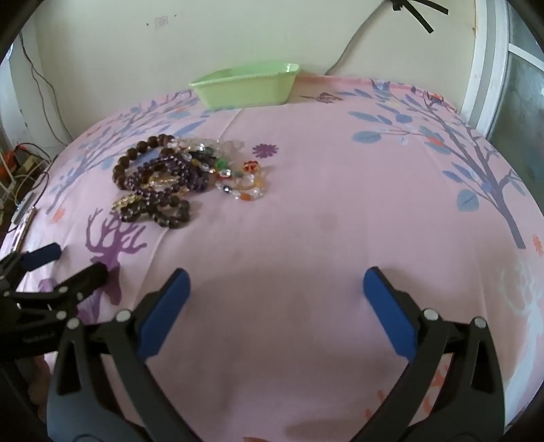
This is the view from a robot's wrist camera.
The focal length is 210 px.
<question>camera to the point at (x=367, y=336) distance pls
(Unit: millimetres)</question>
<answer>88 mm.</answer>
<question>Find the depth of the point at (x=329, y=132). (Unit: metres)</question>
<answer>0.217 m.</answer>
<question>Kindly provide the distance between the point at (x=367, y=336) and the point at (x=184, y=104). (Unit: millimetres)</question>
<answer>464 mm.</answer>
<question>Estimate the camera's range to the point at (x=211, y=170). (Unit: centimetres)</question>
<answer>17.2 cm.</answer>
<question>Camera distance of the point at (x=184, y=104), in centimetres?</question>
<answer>36.0 cm.</answer>
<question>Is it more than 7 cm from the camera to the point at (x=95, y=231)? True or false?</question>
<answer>True.</answer>
